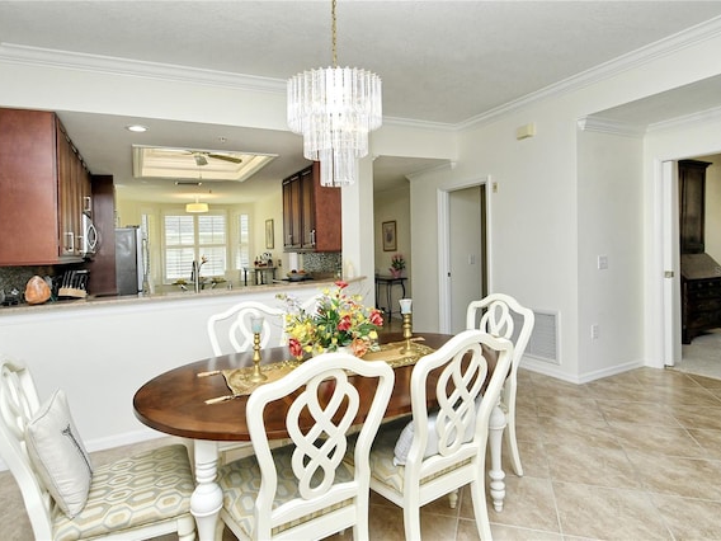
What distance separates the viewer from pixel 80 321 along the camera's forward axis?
2.76m

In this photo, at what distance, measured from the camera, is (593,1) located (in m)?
2.51

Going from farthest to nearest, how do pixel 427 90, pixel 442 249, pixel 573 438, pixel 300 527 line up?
pixel 442 249
pixel 427 90
pixel 573 438
pixel 300 527

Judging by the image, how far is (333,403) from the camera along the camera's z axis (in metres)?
1.36

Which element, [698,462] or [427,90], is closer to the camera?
[698,462]

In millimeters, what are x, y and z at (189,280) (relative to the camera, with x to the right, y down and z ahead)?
(-3645, 201, 9047)

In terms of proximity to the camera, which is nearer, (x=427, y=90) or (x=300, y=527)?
(x=300, y=527)

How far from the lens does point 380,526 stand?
197 cm

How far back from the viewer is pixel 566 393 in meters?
3.67

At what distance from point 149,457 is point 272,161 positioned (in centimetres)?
383

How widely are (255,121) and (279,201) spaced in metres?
4.41

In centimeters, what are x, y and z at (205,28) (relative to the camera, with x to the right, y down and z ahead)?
(-97, -150, 264)

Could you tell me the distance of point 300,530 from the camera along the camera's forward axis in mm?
1429

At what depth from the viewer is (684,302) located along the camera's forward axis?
5.22 metres

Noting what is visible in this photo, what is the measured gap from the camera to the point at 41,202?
111 inches

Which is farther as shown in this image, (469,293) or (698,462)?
(469,293)

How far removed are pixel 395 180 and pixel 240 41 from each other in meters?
3.96

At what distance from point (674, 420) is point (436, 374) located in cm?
227

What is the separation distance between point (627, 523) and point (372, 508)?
117 centimetres

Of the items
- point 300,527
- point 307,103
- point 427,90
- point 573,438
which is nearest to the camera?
point 300,527

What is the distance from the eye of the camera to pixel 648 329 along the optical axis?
14.2 ft

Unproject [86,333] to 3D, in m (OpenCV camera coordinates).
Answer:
(-1.80, 0.41, 2.78)

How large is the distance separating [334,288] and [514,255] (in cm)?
294
